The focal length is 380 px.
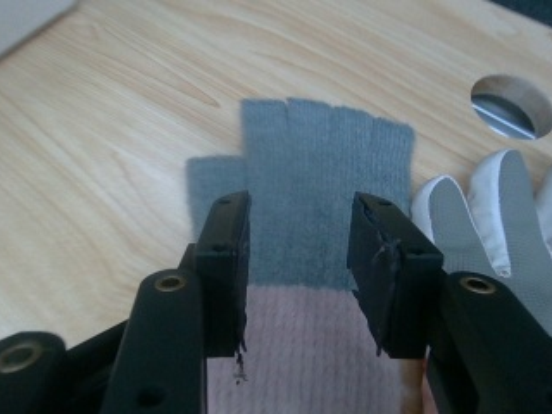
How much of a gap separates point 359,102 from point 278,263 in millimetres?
115

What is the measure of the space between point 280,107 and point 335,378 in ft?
0.439

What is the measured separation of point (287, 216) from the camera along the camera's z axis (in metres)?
0.172

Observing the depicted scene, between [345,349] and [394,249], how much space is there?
76mm

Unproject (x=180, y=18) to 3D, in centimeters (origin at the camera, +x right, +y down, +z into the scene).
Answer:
(-6.2, -12.3, 24.0)

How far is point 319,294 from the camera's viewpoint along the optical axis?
15.2cm

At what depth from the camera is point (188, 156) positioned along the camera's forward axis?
19.5 cm

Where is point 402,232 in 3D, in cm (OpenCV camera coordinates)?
(2.8, 0.6, 8.4)

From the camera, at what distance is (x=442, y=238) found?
15.9 cm

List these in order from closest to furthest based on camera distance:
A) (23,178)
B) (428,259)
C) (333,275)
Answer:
1. (428,259)
2. (333,275)
3. (23,178)

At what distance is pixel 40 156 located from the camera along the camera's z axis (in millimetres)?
187

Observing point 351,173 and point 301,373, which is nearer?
point 301,373

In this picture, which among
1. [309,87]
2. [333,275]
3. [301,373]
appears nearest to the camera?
[301,373]

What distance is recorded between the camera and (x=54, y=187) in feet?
0.592

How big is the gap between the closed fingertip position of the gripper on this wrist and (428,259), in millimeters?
46

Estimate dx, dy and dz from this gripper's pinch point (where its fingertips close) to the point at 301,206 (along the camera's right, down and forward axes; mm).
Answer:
(7, -7, 62)

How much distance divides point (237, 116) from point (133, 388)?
0.583ft

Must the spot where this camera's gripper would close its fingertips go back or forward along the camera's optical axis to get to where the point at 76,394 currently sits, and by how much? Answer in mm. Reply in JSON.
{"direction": "back", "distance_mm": 55}

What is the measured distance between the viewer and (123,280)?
16.4cm

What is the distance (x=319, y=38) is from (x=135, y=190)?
0.499ft

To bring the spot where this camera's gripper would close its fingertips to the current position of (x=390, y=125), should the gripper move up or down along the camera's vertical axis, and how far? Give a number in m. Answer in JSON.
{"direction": "up", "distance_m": 0.050}

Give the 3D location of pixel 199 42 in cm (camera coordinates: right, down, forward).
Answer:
(-4.8, -10.3, 23.2)

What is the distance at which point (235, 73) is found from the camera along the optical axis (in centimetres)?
22.3

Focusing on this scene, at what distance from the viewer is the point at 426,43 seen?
248 mm

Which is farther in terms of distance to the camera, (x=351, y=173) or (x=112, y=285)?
(x=351, y=173)

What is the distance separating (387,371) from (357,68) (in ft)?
0.571
